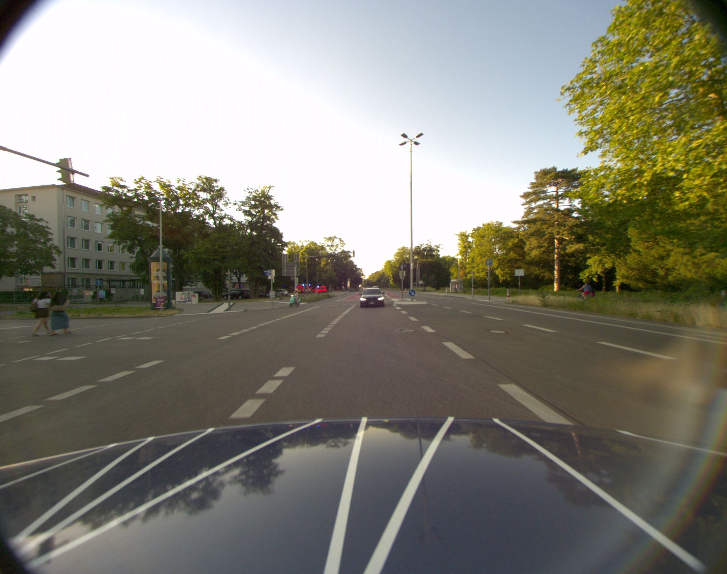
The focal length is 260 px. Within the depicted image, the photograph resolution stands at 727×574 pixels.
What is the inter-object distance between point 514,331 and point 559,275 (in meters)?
56.9

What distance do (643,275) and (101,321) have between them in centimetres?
5653

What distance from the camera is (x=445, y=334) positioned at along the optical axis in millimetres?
8499

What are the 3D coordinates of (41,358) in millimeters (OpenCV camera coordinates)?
(-8658, 1849, 6841)

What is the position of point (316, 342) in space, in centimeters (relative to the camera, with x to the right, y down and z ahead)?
(-148, 160, 781)

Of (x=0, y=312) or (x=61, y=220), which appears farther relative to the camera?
(x=61, y=220)

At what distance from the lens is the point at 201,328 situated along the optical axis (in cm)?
1138

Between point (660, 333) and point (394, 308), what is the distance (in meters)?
12.9

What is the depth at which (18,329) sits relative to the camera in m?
12.4

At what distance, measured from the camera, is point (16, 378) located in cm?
523

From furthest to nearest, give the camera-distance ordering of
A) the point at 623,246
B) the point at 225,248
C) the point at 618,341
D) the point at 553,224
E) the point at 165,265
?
the point at 553,224 → the point at 623,246 → the point at 225,248 → the point at 165,265 → the point at 618,341

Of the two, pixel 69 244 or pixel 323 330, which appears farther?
pixel 69 244

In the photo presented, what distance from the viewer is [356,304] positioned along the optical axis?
23967 mm

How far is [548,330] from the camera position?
360 inches

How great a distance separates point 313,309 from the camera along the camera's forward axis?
1996cm

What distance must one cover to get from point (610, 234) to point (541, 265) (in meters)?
13.8

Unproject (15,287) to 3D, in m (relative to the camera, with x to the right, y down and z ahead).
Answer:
(-55.03, -0.30, 40.22)

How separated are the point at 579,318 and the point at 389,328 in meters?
10.00

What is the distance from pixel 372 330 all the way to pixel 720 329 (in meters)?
11.7

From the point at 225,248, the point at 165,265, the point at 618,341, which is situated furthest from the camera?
the point at 225,248

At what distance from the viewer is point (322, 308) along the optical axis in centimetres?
2091

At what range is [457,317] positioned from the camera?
43.7ft

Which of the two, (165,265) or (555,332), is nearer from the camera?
(555,332)
